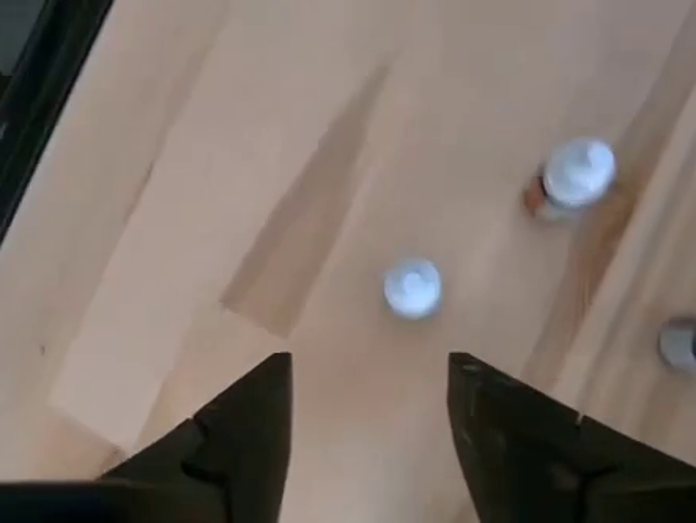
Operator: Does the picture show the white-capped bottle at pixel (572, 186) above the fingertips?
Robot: Yes.
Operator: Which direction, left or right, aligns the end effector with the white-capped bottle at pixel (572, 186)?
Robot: The answer is right.
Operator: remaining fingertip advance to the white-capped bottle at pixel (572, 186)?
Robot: About 5.5 centimetres along the axis.
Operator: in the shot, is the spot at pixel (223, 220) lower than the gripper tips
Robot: No.
